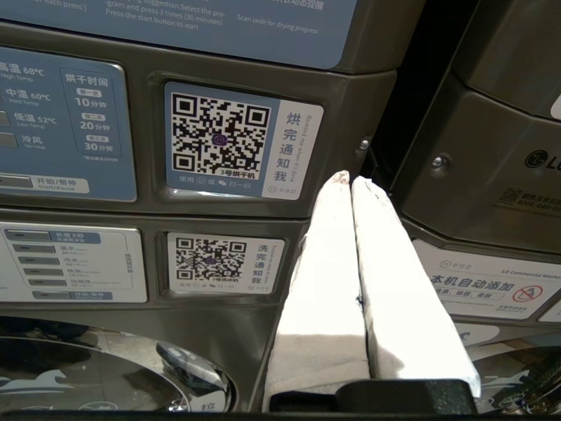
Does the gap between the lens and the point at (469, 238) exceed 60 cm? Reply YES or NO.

NO

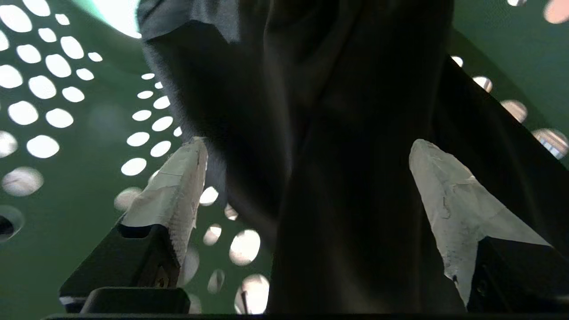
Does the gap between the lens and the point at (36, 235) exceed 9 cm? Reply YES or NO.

YES

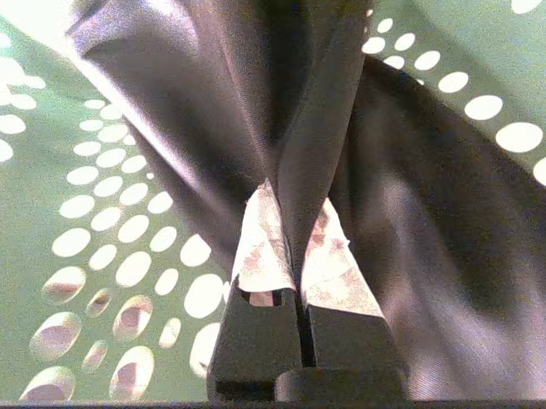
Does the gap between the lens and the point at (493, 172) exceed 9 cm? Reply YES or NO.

YES

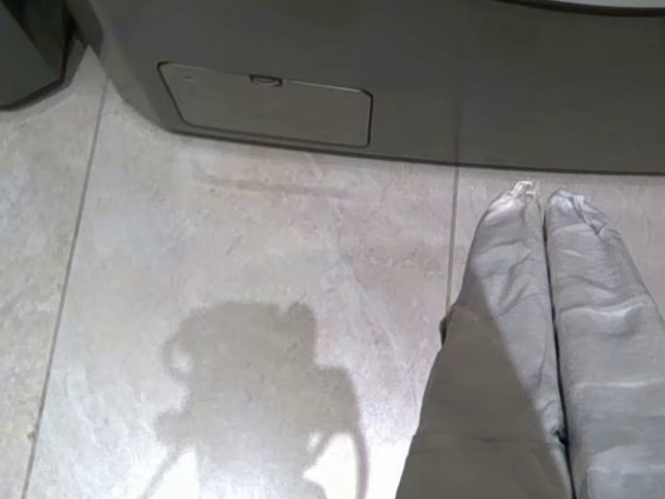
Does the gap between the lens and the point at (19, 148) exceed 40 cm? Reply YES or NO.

YES

